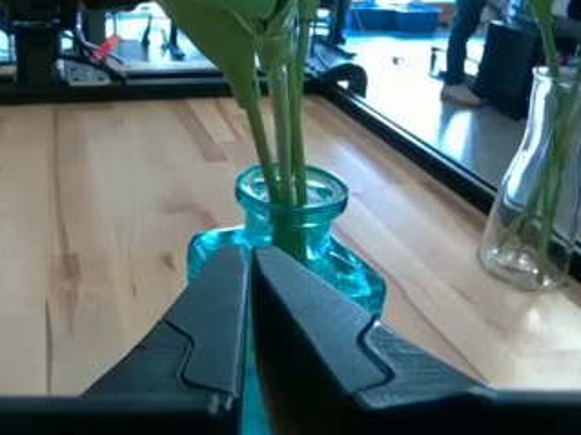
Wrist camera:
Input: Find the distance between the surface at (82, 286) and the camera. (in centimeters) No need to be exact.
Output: Depth: 37 cm.
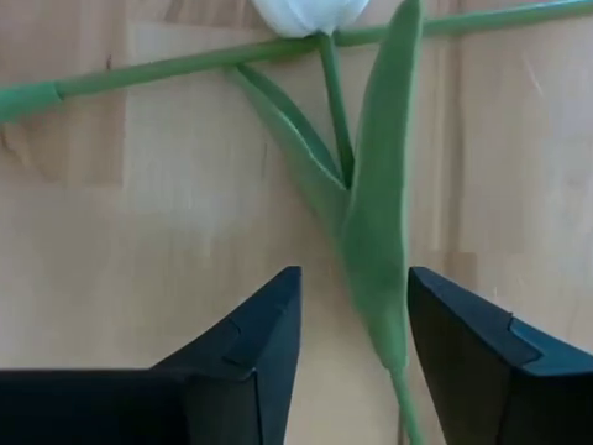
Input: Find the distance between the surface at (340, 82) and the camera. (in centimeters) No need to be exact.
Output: Depth: 12 cm.
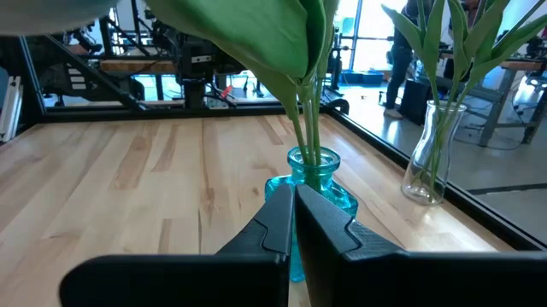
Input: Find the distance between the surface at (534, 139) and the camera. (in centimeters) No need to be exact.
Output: Depth: 301 cm.
